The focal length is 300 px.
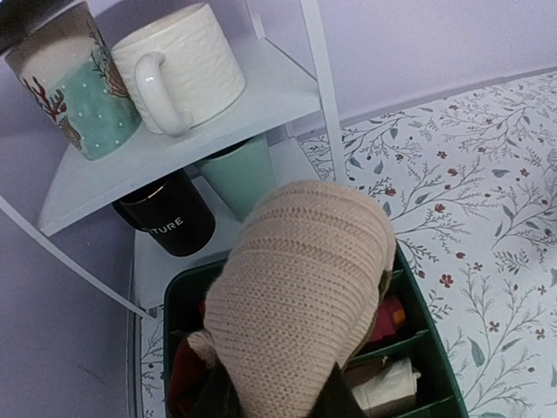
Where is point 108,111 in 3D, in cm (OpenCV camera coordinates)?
(-15.3, -8.5, 23.4)

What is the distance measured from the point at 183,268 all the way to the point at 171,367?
0.493 feet

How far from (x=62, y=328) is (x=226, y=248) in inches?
9.70

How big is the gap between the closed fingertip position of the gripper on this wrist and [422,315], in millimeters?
173

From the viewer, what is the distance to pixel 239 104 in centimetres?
24.0

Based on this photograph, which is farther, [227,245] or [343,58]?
[343,58]

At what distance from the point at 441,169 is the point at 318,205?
0.396 meters

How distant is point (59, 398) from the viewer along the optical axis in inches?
9.10

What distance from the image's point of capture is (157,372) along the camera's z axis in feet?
1.025

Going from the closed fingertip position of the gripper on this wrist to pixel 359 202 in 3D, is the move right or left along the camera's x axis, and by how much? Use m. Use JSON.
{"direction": "right", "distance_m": 0.026}

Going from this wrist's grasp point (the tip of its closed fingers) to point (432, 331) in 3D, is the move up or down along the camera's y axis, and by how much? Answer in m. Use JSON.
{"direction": "down", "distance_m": 0.048}

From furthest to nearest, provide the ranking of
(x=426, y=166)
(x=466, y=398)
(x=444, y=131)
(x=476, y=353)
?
(x=444, y=131) > (x=426, y=166) > (x=476, y=353) > (x=466, y=398)

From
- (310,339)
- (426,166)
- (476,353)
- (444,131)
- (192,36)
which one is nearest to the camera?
(310,339)

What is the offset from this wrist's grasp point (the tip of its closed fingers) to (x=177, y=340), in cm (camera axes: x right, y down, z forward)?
(-9.8, 8.3, 17.1)

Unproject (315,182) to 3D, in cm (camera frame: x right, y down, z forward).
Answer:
(1.2, -0.7, 9.2)

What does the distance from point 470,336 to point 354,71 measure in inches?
17.25

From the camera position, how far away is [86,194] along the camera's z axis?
22.5 centimetres

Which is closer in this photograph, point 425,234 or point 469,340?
point 469,340

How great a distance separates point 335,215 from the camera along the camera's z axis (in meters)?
0.084

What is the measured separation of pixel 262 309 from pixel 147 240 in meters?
0.392

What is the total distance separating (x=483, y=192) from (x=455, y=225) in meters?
0.077

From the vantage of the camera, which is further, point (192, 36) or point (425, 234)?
point (425, 234)

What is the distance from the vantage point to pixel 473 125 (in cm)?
43.5

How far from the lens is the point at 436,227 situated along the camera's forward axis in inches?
13.48

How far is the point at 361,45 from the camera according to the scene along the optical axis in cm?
43.6

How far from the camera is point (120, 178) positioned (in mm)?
222

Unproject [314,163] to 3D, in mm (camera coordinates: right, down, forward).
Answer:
(63, -68, 478)
